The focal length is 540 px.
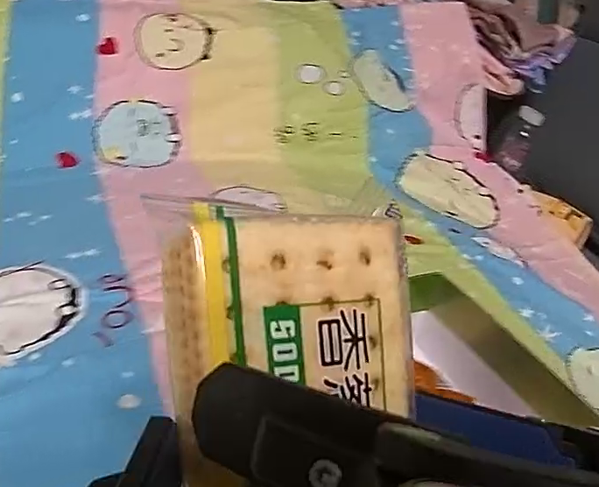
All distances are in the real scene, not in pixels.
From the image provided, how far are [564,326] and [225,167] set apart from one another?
0.43 meters

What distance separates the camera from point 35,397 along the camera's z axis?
30.1 centimetres

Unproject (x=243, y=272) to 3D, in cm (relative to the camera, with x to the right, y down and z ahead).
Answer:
(-1.1, 0.6, 10.9)

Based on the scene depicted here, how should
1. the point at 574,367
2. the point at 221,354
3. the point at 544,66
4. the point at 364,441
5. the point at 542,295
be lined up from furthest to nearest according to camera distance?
the point at 544,66, the point at 542,295, the point at 574,367, the point at 221,354, the point at 364,441

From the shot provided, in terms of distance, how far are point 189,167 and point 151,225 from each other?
14.4 cm

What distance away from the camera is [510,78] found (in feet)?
2.65

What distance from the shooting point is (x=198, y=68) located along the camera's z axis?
660 millimetres

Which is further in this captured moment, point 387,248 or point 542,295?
point 542,295

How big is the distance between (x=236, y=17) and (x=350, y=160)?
256mm

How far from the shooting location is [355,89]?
713 millimetres

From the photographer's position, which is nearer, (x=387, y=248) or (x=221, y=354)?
(x=221, y=354)

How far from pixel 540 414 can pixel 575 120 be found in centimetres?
64.2

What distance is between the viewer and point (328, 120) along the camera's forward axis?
70.5 centimetres

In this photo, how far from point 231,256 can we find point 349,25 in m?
0.75

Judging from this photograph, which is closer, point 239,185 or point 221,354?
point 221,354

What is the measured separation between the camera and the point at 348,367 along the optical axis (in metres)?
0.12

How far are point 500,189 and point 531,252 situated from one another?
141 millimetres

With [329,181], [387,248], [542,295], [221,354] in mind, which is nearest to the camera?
[221,354]

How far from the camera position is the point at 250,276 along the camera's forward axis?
4.31 inches

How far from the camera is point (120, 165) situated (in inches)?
23.60

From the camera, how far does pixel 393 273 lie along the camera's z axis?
124 mm

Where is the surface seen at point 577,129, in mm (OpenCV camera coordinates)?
(450, -195, 779)

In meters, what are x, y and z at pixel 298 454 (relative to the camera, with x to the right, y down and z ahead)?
(0.000, 0.030, 0.073)
